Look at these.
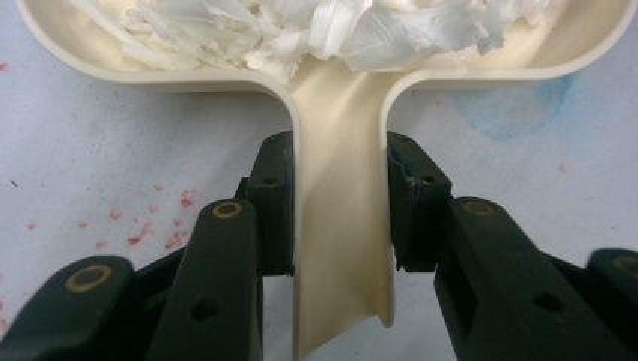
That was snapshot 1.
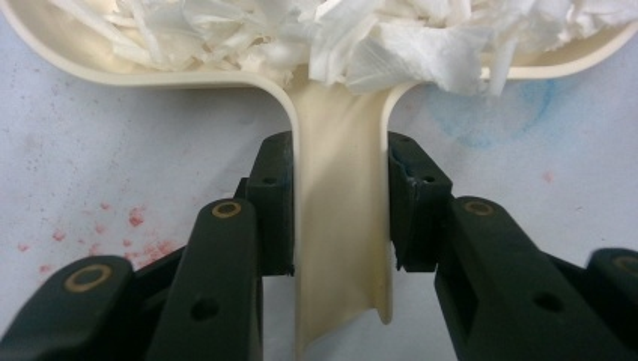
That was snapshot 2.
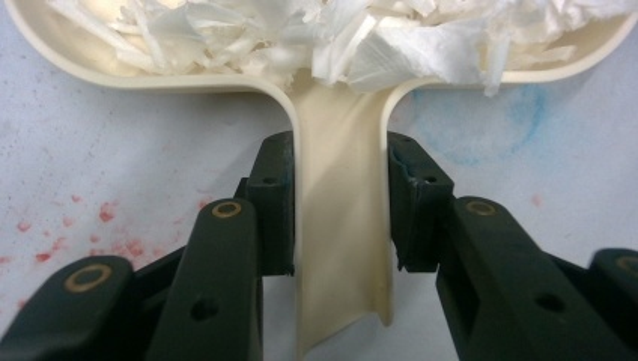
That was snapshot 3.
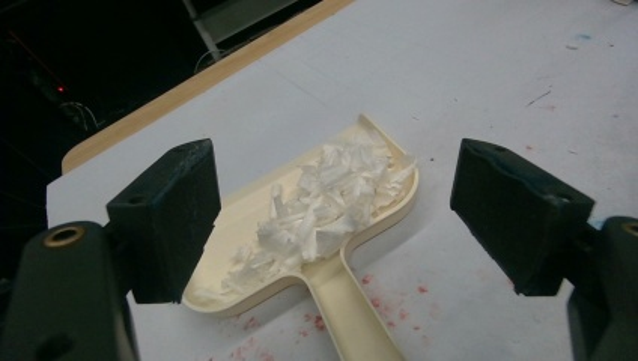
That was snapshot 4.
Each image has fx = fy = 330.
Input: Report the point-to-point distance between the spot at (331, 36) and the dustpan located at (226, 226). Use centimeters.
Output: 27.2 centimeters
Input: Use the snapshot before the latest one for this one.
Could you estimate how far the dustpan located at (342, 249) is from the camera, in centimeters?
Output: 9.9 centimeters
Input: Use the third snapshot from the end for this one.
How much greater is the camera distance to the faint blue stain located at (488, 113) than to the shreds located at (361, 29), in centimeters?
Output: 3.0 centimeters
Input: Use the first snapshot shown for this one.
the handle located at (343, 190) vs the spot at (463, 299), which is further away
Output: the handle located at (343, 190)
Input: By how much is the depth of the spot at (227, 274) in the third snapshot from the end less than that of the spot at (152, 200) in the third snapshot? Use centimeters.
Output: 5.2 centimeters
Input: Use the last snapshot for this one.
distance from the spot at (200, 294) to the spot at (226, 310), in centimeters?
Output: 3.2 centimeters
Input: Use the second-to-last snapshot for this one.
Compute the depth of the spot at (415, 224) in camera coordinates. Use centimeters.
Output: 7.5 centimeters
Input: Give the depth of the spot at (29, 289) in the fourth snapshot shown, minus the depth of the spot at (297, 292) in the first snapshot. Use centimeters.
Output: -3.3 centimeters
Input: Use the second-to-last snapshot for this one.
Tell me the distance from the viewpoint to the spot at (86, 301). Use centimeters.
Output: 4.7 centimeters
